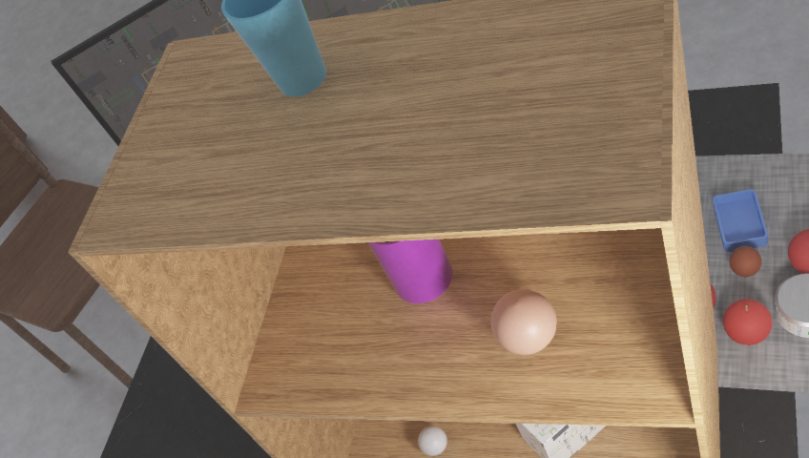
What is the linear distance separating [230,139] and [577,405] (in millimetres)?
420

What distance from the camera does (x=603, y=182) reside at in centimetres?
65.7

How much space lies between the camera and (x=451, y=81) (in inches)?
30.54

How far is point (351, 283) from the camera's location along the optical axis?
1083mm

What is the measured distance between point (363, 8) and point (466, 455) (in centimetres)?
70.1

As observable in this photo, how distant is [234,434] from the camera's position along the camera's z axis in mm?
1393

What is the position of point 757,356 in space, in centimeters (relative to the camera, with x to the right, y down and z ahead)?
(46.6, 16.8, 120.5)

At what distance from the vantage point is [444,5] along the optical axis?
844 mm

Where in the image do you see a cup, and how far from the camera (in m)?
[280,41], 0.774 m

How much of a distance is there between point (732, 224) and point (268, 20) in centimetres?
84.8

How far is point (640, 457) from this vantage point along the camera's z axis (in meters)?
1.164

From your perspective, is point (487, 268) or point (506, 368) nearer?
point (506, 368)

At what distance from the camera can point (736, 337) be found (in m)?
1.193

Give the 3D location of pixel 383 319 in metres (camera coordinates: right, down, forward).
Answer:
(-0.024, 0.102, 1.036)

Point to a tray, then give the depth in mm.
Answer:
[740, 220], 1338 mm

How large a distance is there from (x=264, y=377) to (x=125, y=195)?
309 millimetres

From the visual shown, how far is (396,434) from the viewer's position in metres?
1.295

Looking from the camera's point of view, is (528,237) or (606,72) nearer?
(606,72)

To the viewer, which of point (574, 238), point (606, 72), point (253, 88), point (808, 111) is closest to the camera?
point (606, 72)
